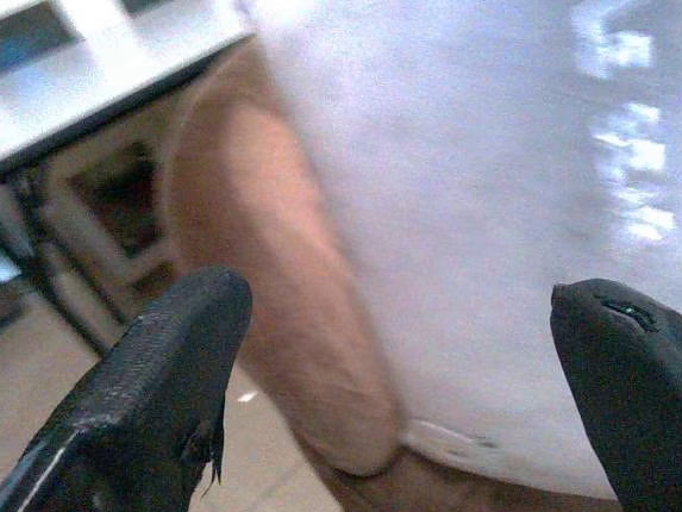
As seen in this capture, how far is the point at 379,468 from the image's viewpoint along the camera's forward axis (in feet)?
1.681

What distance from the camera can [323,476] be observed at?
0.616 meters

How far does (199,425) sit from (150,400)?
14 mm

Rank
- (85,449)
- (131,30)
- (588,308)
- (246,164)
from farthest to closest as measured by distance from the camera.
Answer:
1. (131,30)
2. (246,164)
3. (588,308)
4. (85,449)

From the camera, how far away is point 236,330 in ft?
0.315

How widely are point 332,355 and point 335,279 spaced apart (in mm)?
74

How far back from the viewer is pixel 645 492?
7.1 cm

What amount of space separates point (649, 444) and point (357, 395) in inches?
15.72

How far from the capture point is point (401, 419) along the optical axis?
19.17 inches

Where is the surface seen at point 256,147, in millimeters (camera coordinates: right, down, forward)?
(-93, -121, 546)

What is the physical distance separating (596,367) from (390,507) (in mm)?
509

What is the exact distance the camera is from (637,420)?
0.073 meters

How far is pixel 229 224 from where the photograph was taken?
47.5 centimetres

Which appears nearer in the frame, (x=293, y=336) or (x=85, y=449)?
(x=85, y=449)

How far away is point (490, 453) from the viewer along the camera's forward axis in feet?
1.354

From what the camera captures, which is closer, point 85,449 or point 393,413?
point 85,449

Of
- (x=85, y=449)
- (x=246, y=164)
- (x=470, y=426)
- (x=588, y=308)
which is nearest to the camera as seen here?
(x=85, y=449)

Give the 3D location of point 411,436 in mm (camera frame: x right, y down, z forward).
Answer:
(72, 183, 491)

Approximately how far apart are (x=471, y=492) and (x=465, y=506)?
1.5cm

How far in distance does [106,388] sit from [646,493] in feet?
0.256

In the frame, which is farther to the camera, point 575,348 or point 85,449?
point 575,348

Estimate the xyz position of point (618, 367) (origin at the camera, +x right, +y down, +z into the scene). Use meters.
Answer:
(0.045, 0.018, 0.077)

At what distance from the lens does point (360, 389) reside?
454mm
